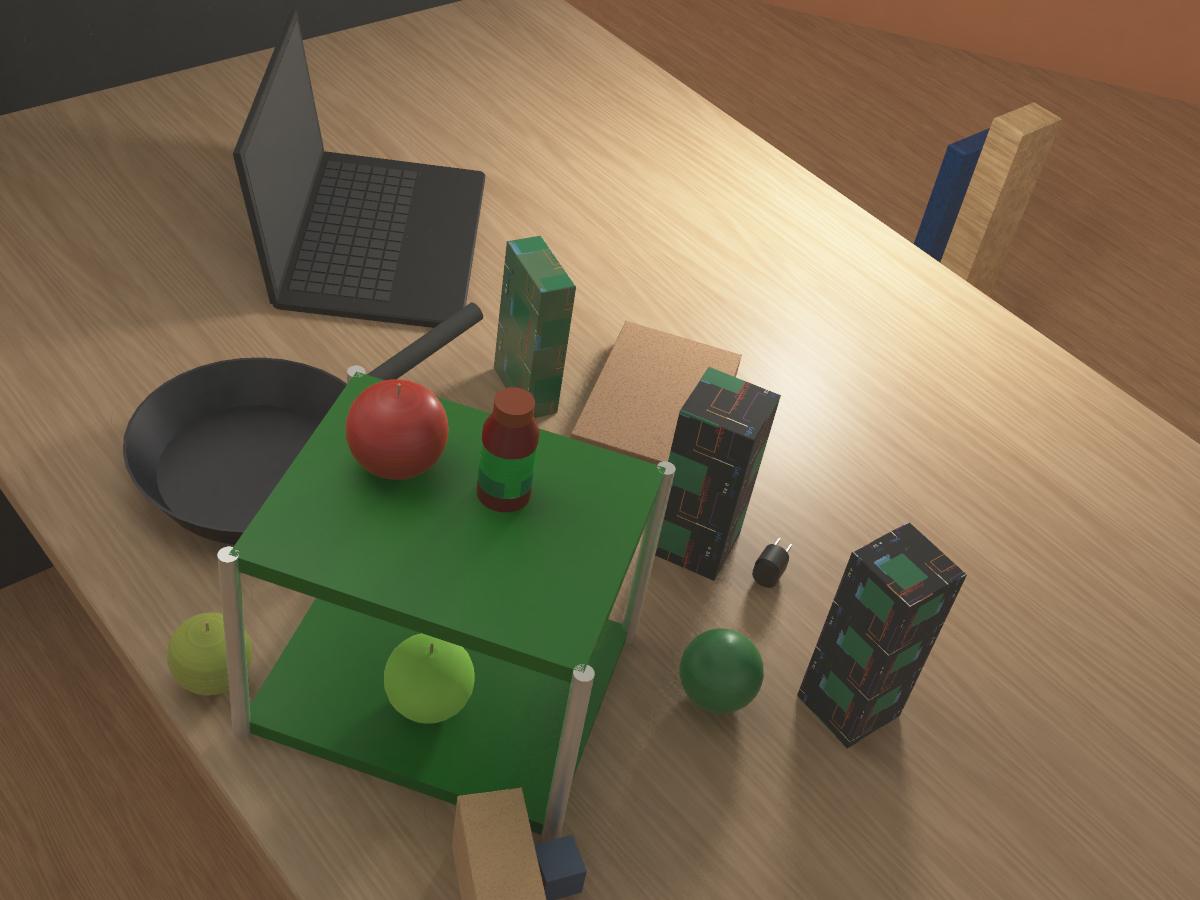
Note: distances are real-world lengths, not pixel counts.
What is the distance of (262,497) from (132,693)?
0.943 m

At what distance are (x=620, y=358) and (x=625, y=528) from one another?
471 mm

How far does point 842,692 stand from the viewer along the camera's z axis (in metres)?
1.206

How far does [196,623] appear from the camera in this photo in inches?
45.61

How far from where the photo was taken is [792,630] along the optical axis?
1.319 metres

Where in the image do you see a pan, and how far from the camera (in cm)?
(242, 431), 140.6 cm

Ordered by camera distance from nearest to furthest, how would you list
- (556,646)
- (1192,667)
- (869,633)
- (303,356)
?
(556,646) → (869,633) → (1192,667) → (303,356)

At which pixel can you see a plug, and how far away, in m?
(771,565), 1.328 m

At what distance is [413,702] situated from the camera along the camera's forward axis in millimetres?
1131

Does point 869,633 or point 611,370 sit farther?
point 611,370

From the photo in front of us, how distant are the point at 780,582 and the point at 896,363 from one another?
15.43 inches

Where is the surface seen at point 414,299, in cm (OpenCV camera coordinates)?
(-20.9, -16.9, 157.9)

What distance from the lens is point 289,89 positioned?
5.257ft

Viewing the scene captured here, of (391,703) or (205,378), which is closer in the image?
(391,703)

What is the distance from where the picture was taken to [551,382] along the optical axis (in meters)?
1.454

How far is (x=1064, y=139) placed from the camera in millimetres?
3758

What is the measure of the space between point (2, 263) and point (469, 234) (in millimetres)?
523

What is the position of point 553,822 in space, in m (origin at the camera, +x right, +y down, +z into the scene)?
(-0.036, 0.292, 1.099)

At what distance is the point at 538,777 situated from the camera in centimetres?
115.0
